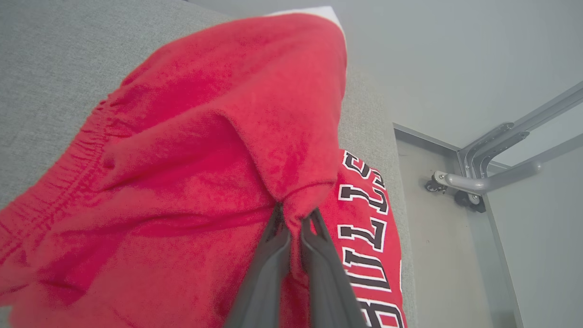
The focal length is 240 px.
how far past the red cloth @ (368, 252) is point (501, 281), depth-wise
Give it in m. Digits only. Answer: 0.482
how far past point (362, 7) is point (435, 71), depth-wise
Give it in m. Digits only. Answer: 0.091
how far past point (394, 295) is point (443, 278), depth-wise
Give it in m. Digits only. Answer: 0.443
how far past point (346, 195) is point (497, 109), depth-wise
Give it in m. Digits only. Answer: 0.492
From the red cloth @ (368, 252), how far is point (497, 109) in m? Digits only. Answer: 0.759
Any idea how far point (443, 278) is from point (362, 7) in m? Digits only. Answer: 0.699
